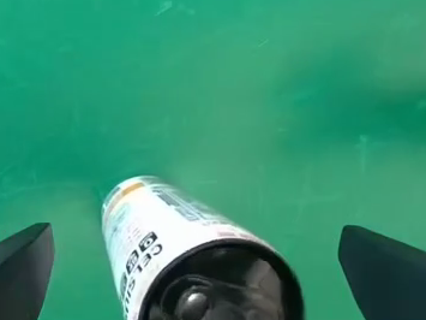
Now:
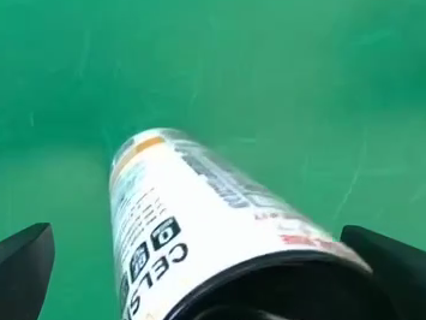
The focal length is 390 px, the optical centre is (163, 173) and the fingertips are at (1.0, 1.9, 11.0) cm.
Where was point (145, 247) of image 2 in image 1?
[136, 252]
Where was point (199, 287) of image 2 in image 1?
[170, 263]
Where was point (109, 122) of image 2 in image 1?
[98, 174]
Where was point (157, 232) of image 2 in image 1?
[143, 242]
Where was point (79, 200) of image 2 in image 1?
[77, 240]
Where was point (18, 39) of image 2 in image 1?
[22, 113]
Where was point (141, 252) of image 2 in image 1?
[133, 256]
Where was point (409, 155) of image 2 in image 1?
[343, 185]
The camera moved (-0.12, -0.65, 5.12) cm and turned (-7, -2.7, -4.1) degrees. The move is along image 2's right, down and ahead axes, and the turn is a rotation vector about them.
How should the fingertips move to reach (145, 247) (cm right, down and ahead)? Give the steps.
Same point in image 1: (136, 252)
Lens distortion: small
Corrected for the turn = (136, 252) rotated by (7, 2.7, 4.1) degrees = (151, 202)
Disparity in y = 202 − 247 = -45 px
Pixels from centre = 202 − 173 = 29 px
Depth = (focal length × move down − pixels from centre × move ahead) ÷ disparity = (390 × (-0.65) − 29 × 5.12) ÷ (-45) = (-253.5 − 148.48) ÷ (-45) = -401.98 ÷ (-45) = 8.9 cm
Right of the camera = (x − centre x) × depth ÷ focal length = (145 − 163) × 8.9 ÷ 390 = -0.4 cm
Down from the camera = (y − centre y) × depth ÷ focal length = (247 − 173) × 8.9 ÷ 390 = 1.7 cm
Offset = (right, down, depth) − fingertips = (-0.4, 1.7, 8.9) − (1.0, 1.9, 11.0) = (-1.4, -0.2, -2.1) cm
If I closed now, would that point be between the fingertips? yes
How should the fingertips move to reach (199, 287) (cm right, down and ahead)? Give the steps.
Same point in image 1: (170, 263)
Lens distortion: small
Corrected for the turn = (170, 263) rotated by (7, 2.7, 4.1) degrees = (183, 215)
Disparity in y = 215 − 287 = -72 px
Pixels from centre = 215 − 173 = 42 px
Depth = (focal length × move down − pixels from centre × move ahead) ÷ disparity = (390 × (-0.65) − 42 × 5.12) ÷ (-72) = (-253.5 − 215.04) ÷ (-72) = -468.54 ÷ (-72) = 6.5 cm
Right of the camera = (x − centre x) × depth ÷ focal length = (199 − 163) × 6.5 ÷ 390 = 0.6 cm
Down from the camera = (y − centre y) × depth ÷ focal length = (287 − 173) × 6.5 ÷ 390 = 1.9 cm
Offset = (right, down, depth) − fingertips = (0.6, 1.9, 6.5) − (1.0, 1.9, 11.0) = (-0.4, 0.0, -4.5) cm
If I closed now, would that point be between the fingertips? maybe
